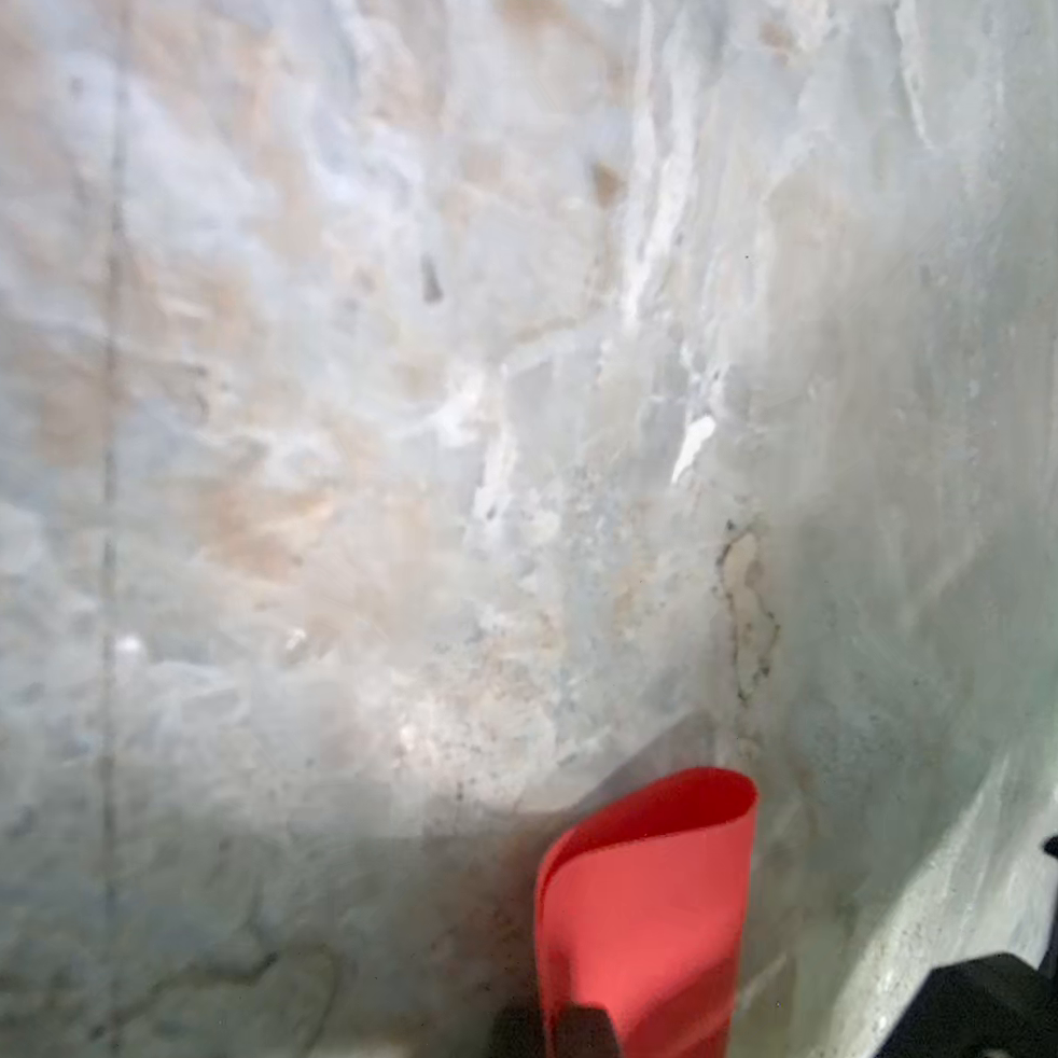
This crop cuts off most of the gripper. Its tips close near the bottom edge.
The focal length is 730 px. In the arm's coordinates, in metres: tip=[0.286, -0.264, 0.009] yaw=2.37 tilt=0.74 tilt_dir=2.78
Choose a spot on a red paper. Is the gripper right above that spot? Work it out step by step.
Red paper: pixel (645, 891)
Spot straight below the gripper: (520, 1017)
Offset right in the image ≈ 0.021 m
Offset up in the image ≈ 0.012 m
Image right, in the arm's axes = (cos(yaw), sin(yaw)) = (cos(2.37), sin(2.37)) = (-0.717, 0.697)
Image up, in the arm's axes = (-sin(yaw), cos(yaw)) = (-0.697, -0.717)
Move = offset right × image right + offset up × image up = 0.021 × (-0.717, 0.697) + 0.012 × (-0.697, -0.717) = (-0.023, 0.006) m
Target = tip + move = (0.286, -0.264) + (-0.023, 0.006) = (0.263, -0.258) m
Length of the move = √((-0.023)² + 0.006²) = 0.024 m
Lined up (within 0.02 m)? 0.024 ≥ 0.02, so no
